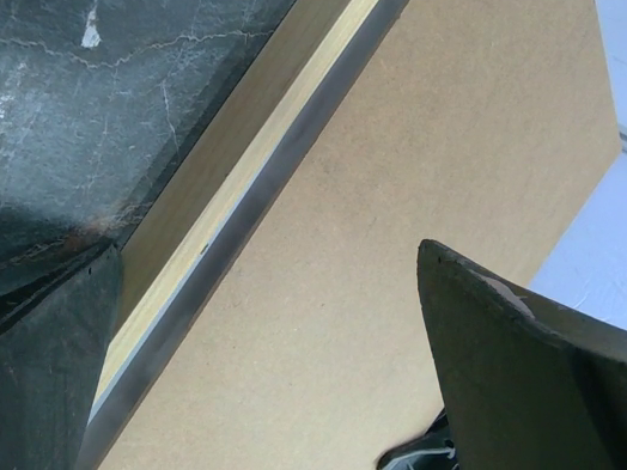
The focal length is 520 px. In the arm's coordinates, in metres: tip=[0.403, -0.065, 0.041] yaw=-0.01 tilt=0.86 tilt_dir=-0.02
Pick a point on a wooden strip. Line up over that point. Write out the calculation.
Wooden strip: at (215, 174)
Where the gripper would land: (217, 215)
Gap right in the picture ≈ 0.005 m
Gap up in the picture ≈ 0.013 m
Picture right, in the arm's axes = (cos(yaw), sin(yaw)) = (cos(-0.01), sin(-0.01)) = (1.000, -0.010)
Picture up, in the arm's axes = (-sin(yaw), cos(yaw)) = (0.010, 1.000)
Move = gap right · picture right + gap up · picture up = 0.005 · (1.000, -0.010) + 0.013 · (0.010, 1.000) = (0.005, 0.013) m
Goal = tip + move = (0.403, -0.065) + (0.005, 0.013) = (0.408, -0.052) m
Length of the move = √(0.005² + 0.013²) = 0.014 m
Lined up before the move (within 0.02 m)? 0.014 < 0.02, so yes
